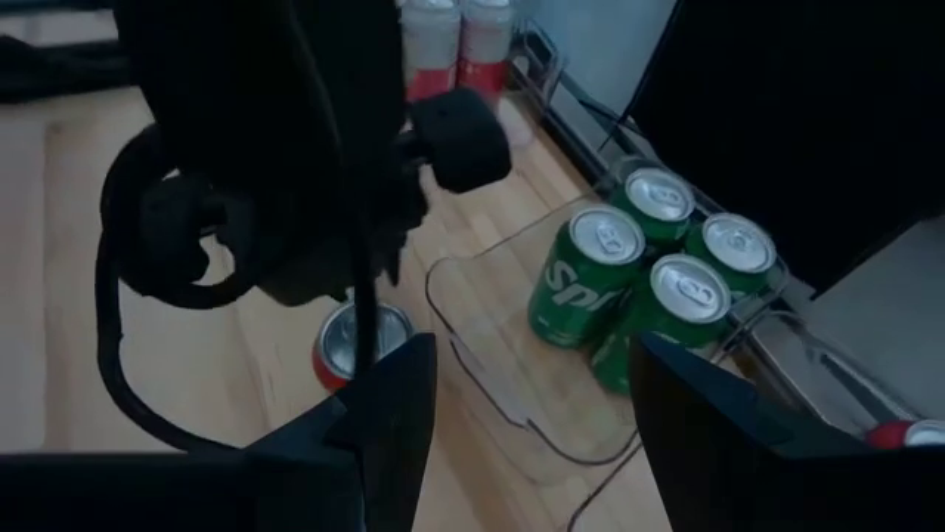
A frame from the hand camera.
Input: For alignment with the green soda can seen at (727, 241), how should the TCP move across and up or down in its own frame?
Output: right: 172 millimetres / down: 49 millimetres
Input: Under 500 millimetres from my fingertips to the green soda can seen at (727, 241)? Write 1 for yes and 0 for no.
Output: 1
